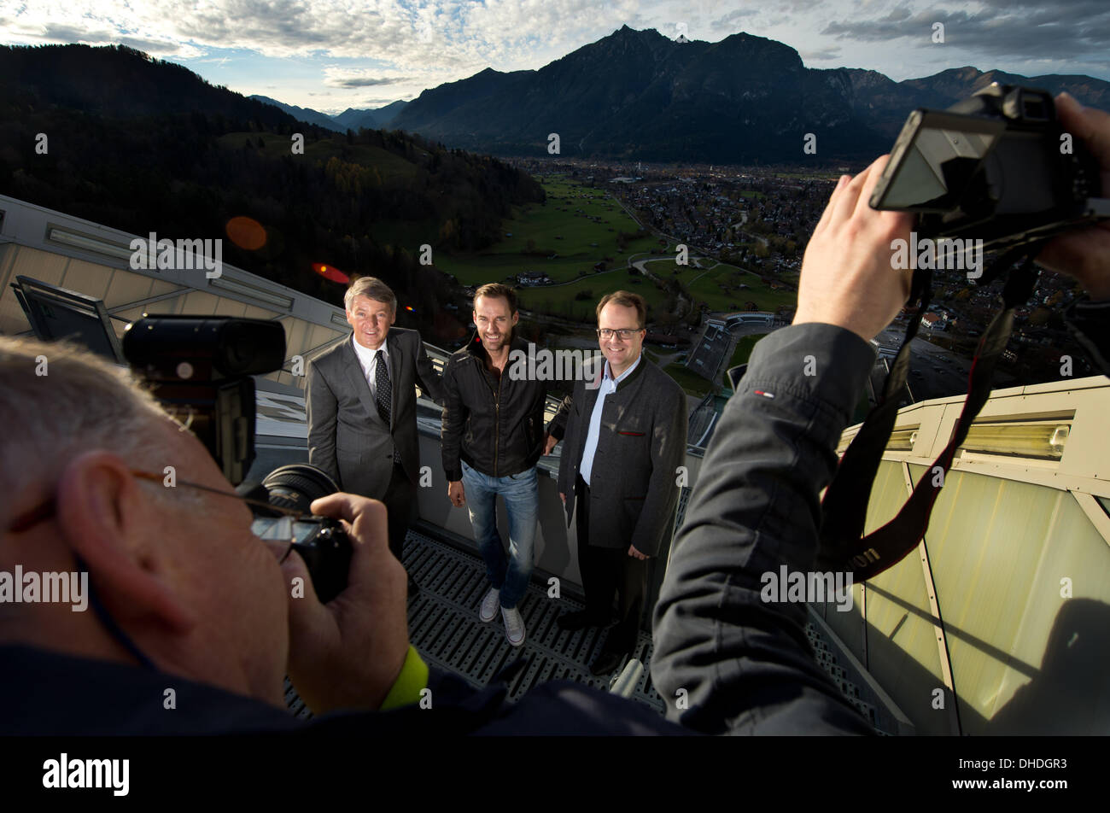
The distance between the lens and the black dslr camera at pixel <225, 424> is 40.7cm.
